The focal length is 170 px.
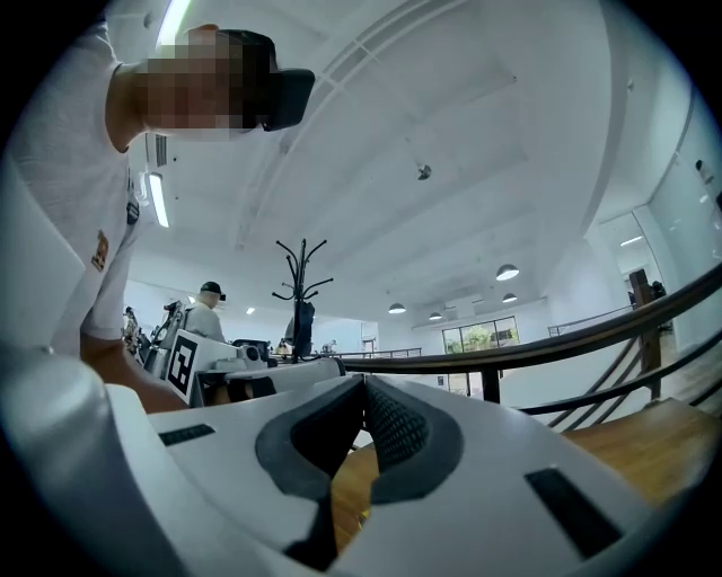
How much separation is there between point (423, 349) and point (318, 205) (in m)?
4.560

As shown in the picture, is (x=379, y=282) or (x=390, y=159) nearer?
(x=390, y=159)

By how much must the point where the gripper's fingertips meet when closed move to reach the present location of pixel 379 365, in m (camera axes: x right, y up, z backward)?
(0.057, -0.216, -0.466)

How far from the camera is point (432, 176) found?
5.478 feet

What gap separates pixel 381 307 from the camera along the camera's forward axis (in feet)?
14.955

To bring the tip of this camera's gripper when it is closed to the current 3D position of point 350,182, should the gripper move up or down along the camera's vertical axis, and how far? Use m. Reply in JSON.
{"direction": "up", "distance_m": 1.287}

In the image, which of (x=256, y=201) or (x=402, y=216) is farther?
(x=402, y=216)

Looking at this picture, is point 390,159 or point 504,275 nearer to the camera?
point 390,159

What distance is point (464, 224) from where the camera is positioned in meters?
2.335

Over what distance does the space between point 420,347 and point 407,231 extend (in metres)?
3.512

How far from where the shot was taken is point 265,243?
2.558 m

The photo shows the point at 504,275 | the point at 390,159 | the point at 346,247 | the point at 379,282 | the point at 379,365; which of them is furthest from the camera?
the point at 379,282

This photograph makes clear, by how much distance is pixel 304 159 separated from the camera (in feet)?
4.637

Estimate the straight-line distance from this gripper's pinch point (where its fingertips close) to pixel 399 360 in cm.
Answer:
48.2

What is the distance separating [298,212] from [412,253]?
2039 mm

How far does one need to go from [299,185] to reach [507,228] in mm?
3146

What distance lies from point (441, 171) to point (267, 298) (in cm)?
390.2

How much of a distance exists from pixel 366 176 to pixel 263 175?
3.561 feet

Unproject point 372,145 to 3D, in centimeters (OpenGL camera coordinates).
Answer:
(7.2, 139.3, -135.0)

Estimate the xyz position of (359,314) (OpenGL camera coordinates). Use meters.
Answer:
(-0.153, -0.632, -4.277)

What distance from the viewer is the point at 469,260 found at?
3061mm

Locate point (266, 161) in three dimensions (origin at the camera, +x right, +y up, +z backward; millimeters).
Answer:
(-929, 1214, -1245)

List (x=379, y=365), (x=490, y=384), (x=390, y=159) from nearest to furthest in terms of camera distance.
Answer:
1. (x=490, y=384)
2. (x=379, y=365)
3. (x=390, y=159)

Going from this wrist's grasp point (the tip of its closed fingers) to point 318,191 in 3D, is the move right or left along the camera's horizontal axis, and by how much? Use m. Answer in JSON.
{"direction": "left", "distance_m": 0.548}

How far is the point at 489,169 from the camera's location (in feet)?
4.855

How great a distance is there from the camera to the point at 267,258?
2912 mm

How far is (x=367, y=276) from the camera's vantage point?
3807 millimetres
